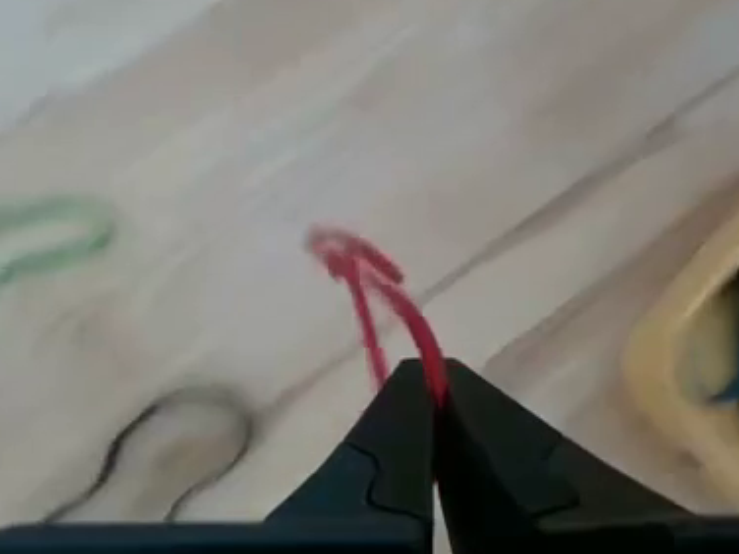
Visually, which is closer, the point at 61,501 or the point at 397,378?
the point at 397,378

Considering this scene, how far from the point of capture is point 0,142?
0.314 m

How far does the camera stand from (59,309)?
1.011ft

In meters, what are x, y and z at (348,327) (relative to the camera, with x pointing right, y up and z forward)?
(-0.011, -0.025, 0.324)

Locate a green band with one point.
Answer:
(36, 236)

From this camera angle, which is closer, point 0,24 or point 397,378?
point 397,378

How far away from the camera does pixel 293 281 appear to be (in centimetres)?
32.3

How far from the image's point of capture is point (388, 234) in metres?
0.331

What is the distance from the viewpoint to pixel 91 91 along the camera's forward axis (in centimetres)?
32.2

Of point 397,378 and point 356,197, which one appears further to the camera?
point 356,197

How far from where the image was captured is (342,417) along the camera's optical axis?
318 mm

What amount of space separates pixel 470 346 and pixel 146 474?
0.171m

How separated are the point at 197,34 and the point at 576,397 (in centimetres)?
27.5

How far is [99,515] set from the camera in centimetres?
30.0

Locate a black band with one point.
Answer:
[173, 439]

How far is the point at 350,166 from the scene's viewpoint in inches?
13.11

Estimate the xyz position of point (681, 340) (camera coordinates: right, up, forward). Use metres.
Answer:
(0.128, -0.026, 0.261)

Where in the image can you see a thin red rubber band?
[370,291]

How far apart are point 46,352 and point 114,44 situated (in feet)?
0.527

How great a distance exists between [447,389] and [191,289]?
0.808 feet
